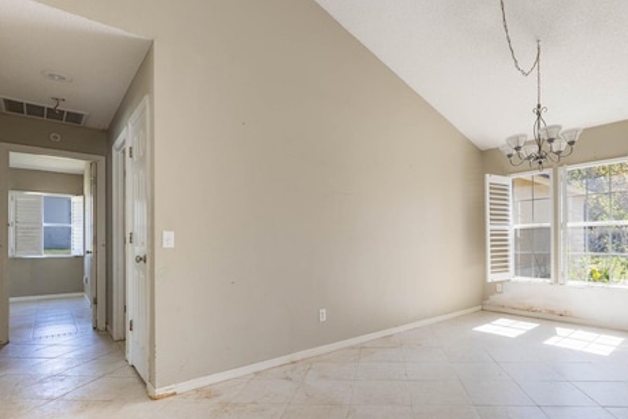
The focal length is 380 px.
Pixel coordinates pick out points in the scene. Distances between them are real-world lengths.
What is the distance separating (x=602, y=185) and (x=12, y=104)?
6.60 meters

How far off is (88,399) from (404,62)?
4226 mm

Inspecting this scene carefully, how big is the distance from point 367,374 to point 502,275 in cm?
308

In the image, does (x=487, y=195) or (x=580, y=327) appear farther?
(x=487, y=195)

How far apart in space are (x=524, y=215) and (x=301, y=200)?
3.62 metres

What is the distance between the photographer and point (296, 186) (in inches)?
138

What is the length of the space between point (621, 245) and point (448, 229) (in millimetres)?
2037

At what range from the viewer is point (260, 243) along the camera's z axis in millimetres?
3259

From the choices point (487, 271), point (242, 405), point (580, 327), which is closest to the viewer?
point (242, 405)

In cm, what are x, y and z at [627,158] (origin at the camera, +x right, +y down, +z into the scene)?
(368, -60, 411)

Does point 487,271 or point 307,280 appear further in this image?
point 487,271

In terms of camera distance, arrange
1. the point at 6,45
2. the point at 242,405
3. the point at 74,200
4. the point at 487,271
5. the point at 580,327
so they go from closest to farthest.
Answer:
1. the point at 242,405
2. the point at 6,45
3. the point at 580,327
4. the point at 487,271
5. the point at 74,200

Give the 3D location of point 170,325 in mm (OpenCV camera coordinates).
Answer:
(-1013, 838, 2769)

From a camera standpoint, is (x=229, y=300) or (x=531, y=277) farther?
(x=531, y=277)

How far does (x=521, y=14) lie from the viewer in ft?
10.5

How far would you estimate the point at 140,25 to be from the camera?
2823mm

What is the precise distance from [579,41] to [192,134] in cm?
344

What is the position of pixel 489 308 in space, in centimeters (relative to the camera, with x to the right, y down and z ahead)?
(263, 149, 531)

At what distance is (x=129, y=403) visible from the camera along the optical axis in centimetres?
263

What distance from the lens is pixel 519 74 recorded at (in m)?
3.89

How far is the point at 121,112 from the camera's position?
3.98 m

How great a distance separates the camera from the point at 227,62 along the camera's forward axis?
3.19 m

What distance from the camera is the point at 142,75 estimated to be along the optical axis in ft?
10.4
